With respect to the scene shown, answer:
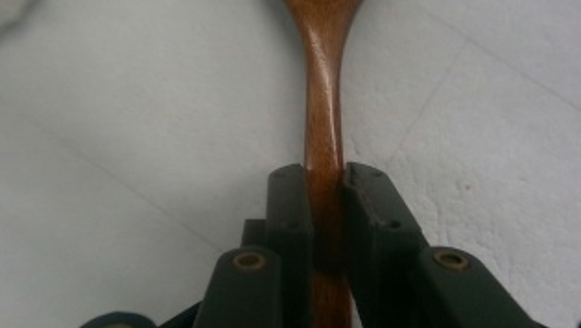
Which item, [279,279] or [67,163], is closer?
[279,279]

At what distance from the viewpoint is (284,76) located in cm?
12.0

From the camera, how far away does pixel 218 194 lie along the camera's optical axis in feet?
0.384

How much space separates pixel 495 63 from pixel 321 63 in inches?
2.37

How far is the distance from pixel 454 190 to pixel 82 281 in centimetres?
11.2

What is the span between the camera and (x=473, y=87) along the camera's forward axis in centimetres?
11.9

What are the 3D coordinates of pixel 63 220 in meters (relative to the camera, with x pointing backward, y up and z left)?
(-0.117, -0.017, 0.067)

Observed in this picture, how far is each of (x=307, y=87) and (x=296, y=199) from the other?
29 millimetres

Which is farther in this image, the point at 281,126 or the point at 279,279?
the point at 281,126

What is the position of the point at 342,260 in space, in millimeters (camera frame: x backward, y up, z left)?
(-90, -22, -12)

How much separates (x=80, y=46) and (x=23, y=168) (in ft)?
0.132

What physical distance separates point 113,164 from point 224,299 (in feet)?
0.246

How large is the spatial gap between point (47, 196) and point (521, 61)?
0.480ft

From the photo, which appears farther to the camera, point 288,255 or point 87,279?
point 87,279

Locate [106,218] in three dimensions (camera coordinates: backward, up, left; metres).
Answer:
(-0.117, -0.016, 0.054)

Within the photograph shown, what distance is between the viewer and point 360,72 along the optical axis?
0.393 ft

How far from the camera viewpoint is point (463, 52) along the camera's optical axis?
120 millimetres

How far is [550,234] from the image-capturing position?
116 millimetres

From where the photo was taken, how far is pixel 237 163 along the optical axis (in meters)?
0.118

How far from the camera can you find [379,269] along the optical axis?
71 mm

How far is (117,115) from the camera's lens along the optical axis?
0.391ft
